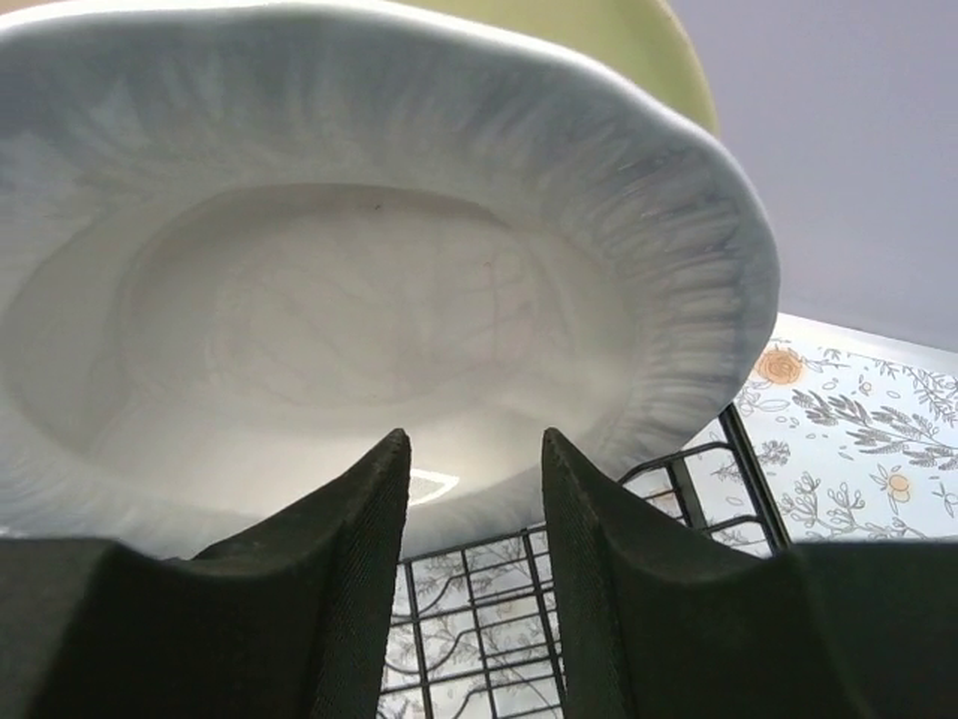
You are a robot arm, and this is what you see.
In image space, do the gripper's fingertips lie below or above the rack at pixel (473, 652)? Above
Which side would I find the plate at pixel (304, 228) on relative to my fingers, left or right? Left
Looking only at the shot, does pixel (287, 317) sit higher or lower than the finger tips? Higher
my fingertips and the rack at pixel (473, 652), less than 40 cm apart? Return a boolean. True
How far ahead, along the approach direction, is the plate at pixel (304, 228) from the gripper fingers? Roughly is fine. Approx. 0.02 m
